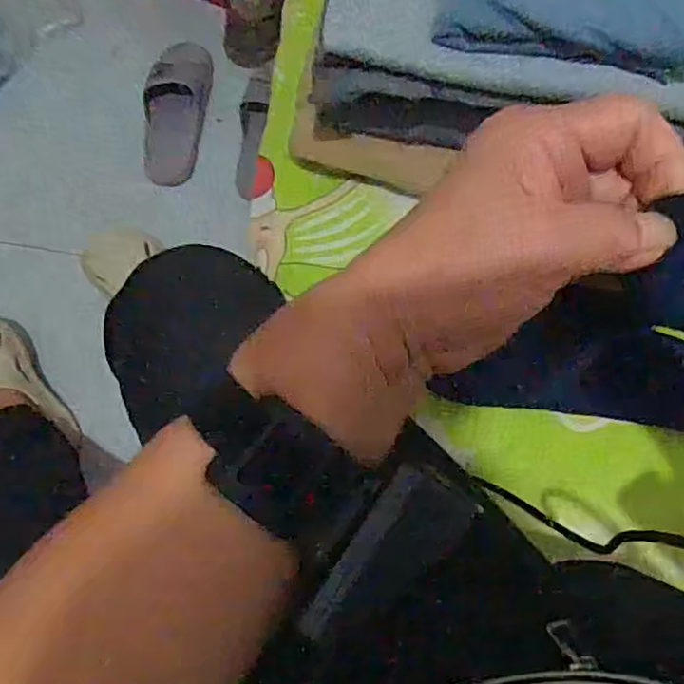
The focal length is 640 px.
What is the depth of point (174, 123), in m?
1.074
